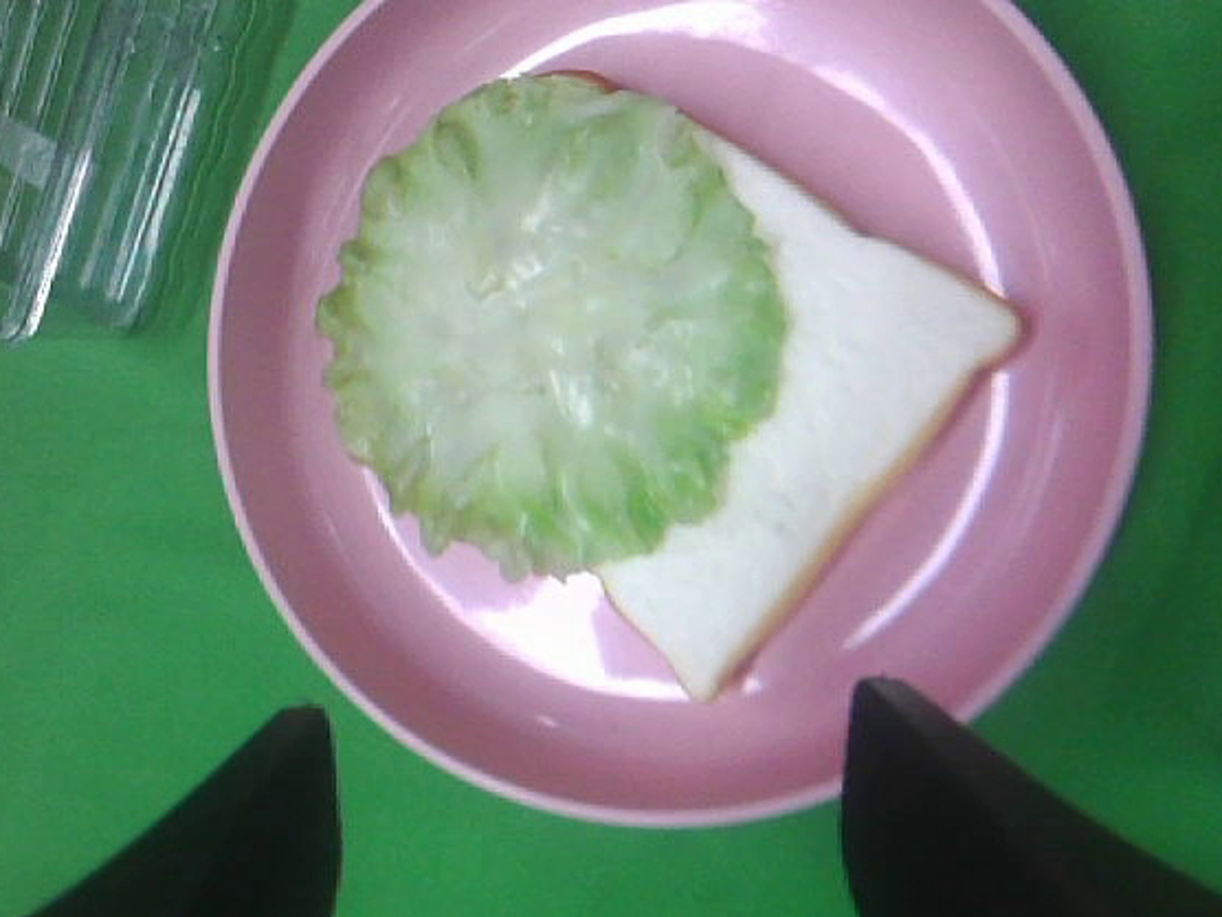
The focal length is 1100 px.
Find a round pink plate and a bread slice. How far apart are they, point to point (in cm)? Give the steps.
Round pink plate: at (928, 115), depth ≈ 24.0 cm
Bread slice: at (893, 335), depth ≈ 23.2 cm
Gap across the image ≈ 5.0 cm
Depth gap = 24.0 - 23.2 = 0.8 cm
Total distance = sqrt(gap across the image^2 + depth gap^2) = sqrt(5.0^2 + 0.8^2) = 5.1 cm
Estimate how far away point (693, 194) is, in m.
0.240
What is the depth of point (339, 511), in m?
0.285
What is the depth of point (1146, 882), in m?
0.079
